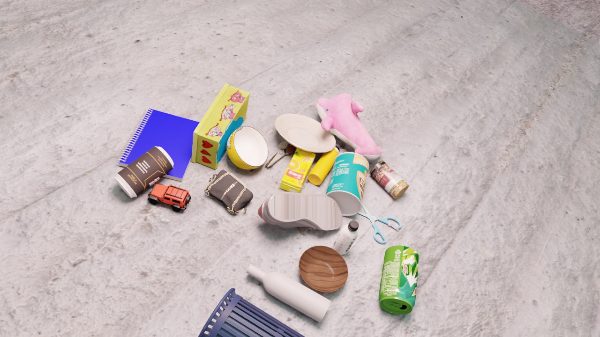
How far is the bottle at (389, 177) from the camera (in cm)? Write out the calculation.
Endpoints: (374, 165), (403, 193)
Physical size ~ 11.5 cm
Size in the image = sqrt((403 - 374)**2 + (193 - 165)**2) = 40 px
Focal length ~ 430 px
Depth = focal length * physical size / size in the image = 430 * 11.5 / 40 = 123.6 cm
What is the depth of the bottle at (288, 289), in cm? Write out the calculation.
Endpoints: (247, 267), (326, 312)
Physical size ~ 20.2 cm
Size in the image = sqrt((326 - 247)**2 + (312 - 267)**2) = 91 px
Depth = focal length * physical size / size in the image = 430 * 20.2 / 91 = 95.5 cm
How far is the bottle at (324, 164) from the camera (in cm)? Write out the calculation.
Endpoints: (336, 147), (311, 183)
Physical size ~ 12.5 cm
Size in the image = sqrt((336 - 311)**2 + (183 - 147)**2) = 44 px
Depth = focal length * physical size / size in the image = 430 * 12.5 / 44 = 122.2 cm
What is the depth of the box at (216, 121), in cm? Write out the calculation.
Endpoints: (240, 89), (198, 163)
Physical size ~ 23.3 cm
Size in the image = sqrt((240 - 198)**2 + (163 - 89)**2) = 85 px
Depth = focal length * physical size / size in the image = 430 * 23.3 / 85 = 117.9 cm
